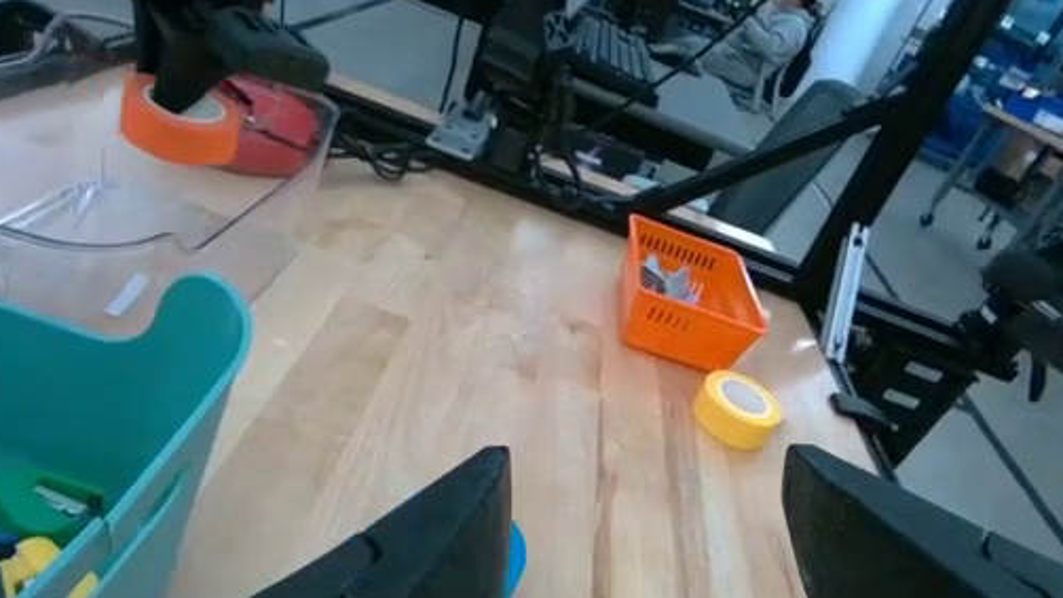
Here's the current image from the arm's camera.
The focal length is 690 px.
Suppose the orange-red tape roll is rotated so it points at the yellow tape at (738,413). Does it then point left or right in the camera's view?
Options: right | left
right

From the viewpoint of someone facing the lens, which side is the orange-red tape roll on when compared to the yellow tape, left or right?
Options: right | left
right

If the image is revealed gradually from the bottom up, which of the yellow tape or the orange-red tape roll appears last?
Options: the yellow tape | the orange-red tape roll
the orange-red tape roll

If y counts upward from the bottom of the image, does min(y of the yellow tape, y of the orange-red tape roll) equal the y of the yellow tape?
Options: yes | no
yes

